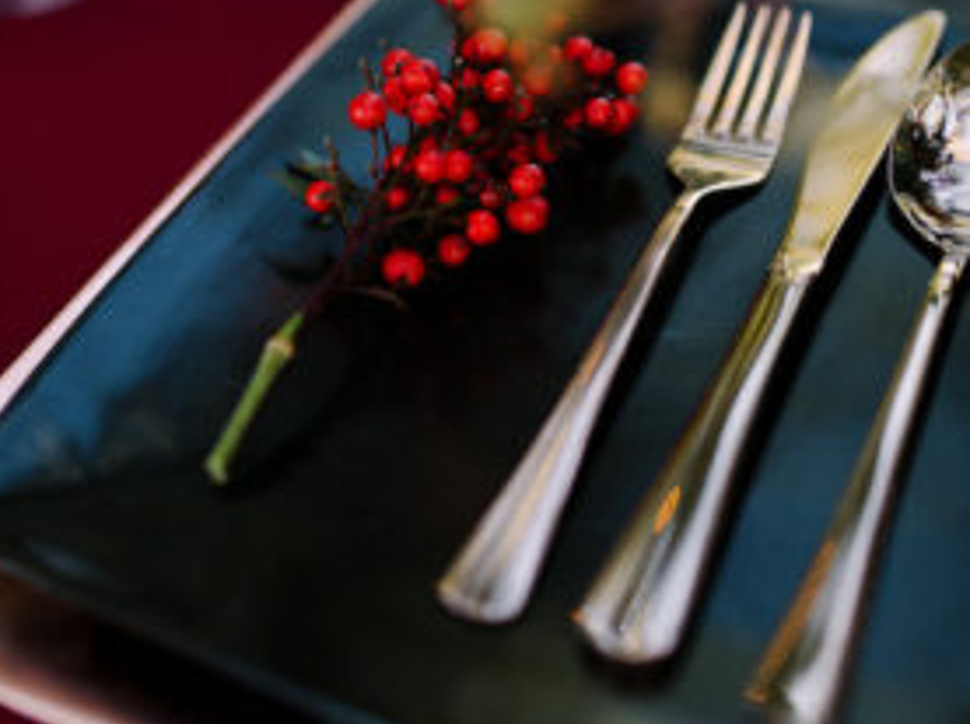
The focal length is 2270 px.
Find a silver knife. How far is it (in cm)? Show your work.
Pixel: (737, 389)
Edge pixels: (611, 655), (926, 12)
Span in pixels = √((926 - 611)² + (655 - 12)²) = 716 px
Real span ≈ 15.7 cm
Distance = focal length · real span / span in pixels = 2270 · 15.7 / 716 = 49.8 cm
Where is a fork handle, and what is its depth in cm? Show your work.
Pixel: (555, 456)
Edge pixels: (470, 620), (691, 190)
Span in pixels = √((691 - 470)² + (620 - 190)²) = 483 px
Real span ≈ 10.4 cm
Distance = focal length · real span / span in pixels = 2270 · 10.4 / 483 = 48.9 cm
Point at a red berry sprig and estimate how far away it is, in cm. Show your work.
Pixel: (453, 148)
Edge pixels: (208, 470), (558, 15)
Span in pixels = √((558 - 208)² + (470 - 15)²) = 574 px
Real span ≈ 14.3 cm
Distance = focal length · real span / span in pixels = 2270 · 14.3 / 574 = 56.6 cm
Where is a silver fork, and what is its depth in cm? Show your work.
Pixel: (558, 445)
Edge pixels: (474, 620), (789, 12)
Span in pixels = √((789 - 474)² + (620 - 12)²) = 685 px
Real span ≈ 16.0 cm
Distance = focal length · real span / span in pixels = 2270 · 16.0 / 685 = 53.0 cm
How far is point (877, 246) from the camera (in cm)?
55.0
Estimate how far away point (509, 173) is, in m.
0.571
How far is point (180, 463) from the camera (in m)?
0.516
